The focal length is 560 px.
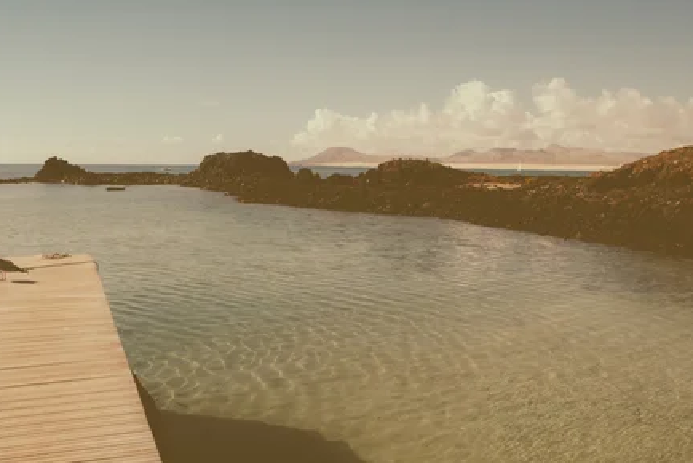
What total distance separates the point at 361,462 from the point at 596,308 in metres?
14.7

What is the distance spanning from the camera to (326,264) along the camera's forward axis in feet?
99.2

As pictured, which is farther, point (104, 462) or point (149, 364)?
point (149, 364)

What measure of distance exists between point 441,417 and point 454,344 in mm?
5074

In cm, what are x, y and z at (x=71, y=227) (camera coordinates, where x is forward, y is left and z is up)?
(4633, 2315, 33)

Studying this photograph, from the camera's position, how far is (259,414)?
41.7ft

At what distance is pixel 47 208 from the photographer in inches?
2536

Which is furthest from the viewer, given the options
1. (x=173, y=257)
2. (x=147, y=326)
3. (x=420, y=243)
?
(x=420, y=243)

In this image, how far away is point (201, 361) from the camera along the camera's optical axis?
618 inches

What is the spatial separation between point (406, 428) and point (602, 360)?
755 centimetres

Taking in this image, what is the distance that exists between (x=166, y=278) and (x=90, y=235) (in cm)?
1865

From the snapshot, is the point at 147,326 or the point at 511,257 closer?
the point at 147,326

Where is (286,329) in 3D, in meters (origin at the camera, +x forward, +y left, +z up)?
(18.69, 2.00, -3.26)

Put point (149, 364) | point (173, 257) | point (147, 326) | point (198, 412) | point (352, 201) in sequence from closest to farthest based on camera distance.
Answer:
point (198, 412) < point (149, 364) < point (147, 326) < point (173, 257) < point (352, 201)

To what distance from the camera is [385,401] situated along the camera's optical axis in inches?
537

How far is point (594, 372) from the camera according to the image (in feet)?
51.8

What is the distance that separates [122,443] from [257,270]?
2142 centimetres

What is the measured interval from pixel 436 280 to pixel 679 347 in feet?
35.7

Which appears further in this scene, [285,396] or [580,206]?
[580,206]

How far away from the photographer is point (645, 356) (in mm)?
17119

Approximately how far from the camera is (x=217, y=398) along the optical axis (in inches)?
528

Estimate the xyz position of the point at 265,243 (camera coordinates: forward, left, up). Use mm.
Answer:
(37400, 5404, -799)

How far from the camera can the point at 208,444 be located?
11359 mm
